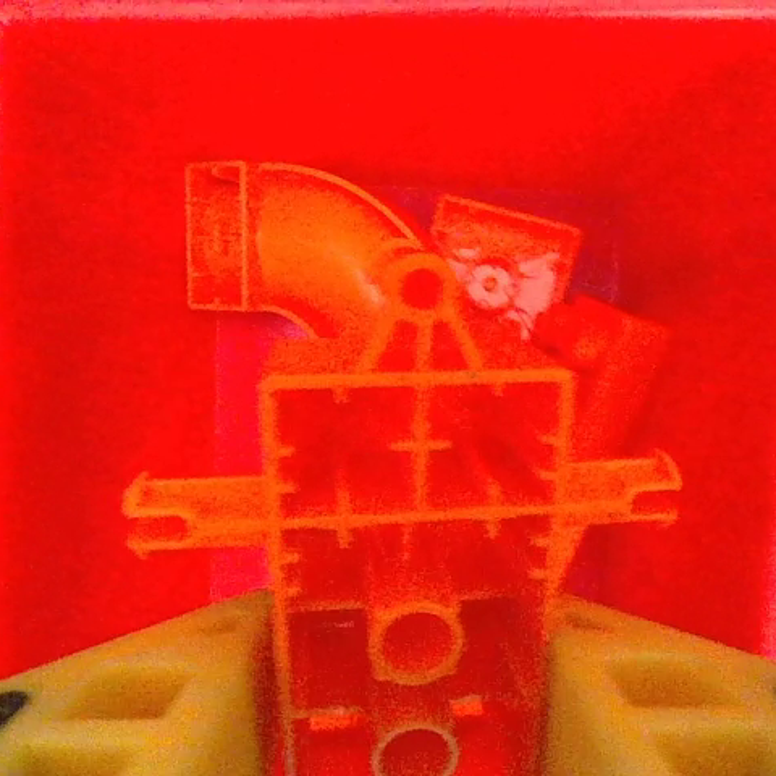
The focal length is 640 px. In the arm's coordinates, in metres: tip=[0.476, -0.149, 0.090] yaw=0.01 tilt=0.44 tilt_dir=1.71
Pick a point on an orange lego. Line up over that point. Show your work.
Orange lego: at (416, 518)
Going straight down, the gripper lands at: (402, 623)
Offset right in the picture ~ 0.003 m
Offset up in the picture ~ 0.021 m
Picture right, in the arm's axes = (cos(yaw), sin(yaw)) = (cos(0.01), sin(0.01)) = (1.000, 0.010)
Picture up, in the arm's axes = (-sin(yaw), cos(yaw)) = (-0.010, 1.000)
Move = offset right * picture right + offset up * picture up = 0.003 * (1.000, 0.010) + 0.021 * (-0.010, 1.000) = (0.003, 0.021) m
New position = tip + move = (0.476, -0.149) + (0.003, 0.021) = (0.479, -0.128) m
Distance to move = sqrt(0.003**2 + 0.021**2) = 0.021 m
Lined up already (within 0.02 m)? 0.021 >= 0.02, so no
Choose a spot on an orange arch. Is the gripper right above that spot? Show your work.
Orange arch: at (303, 243)
Going straight down, the gripper lands at: (402, 623)
Offset right in the picture ~ -0.021 m
Offset up in the picture ~ 0.064 m
Picture right, in the arm's axes = (cos(yaw), sin(yaw)) = (cos(0.01), sin(0.01)) = (1.000, 0.010)
Picture up, in the arm's axes = (-sin(yaw), cos(yaw)) = (-0.010, 1.000)
Move = offset right * picture right + offset up * picture up = -0.021 * (1.000, 0.010) + 0.064 * (-0.010, 1.000) = (-0.022, 0.064) m
New position = tip + move = (0.476, -0.149) + (-0.022, 0.064) = (0.454, -0.085) m
Distance to move = sqrt((-0.022)**2 + 0.064**2) = 0.068 m
Lined up (within 0.02 m)? 0.068 >= 0.02, so no
